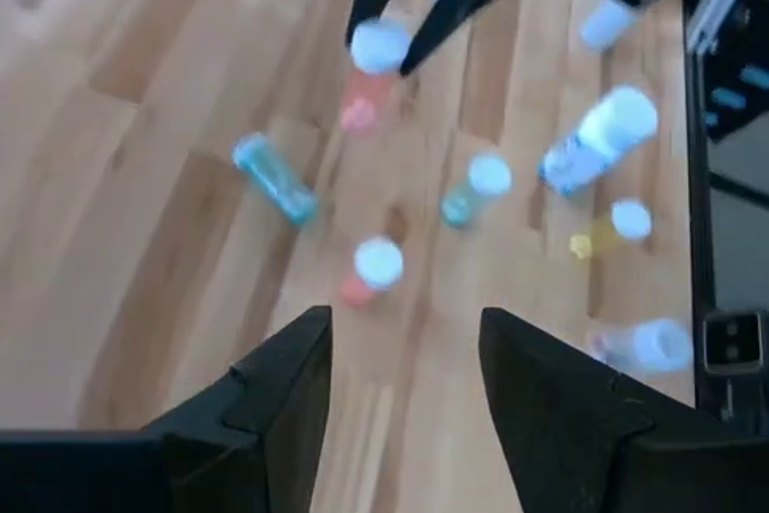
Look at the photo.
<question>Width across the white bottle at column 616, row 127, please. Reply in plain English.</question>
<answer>The width of the white bottle at column 616, row 127 is 3.9 cm.</answer>
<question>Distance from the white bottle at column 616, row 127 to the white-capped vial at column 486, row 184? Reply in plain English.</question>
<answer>A string stretched from the white-capped vial at column 486, row 184 to the white bottle at column 616, row 127 would measure 10.7 cm.</answer>
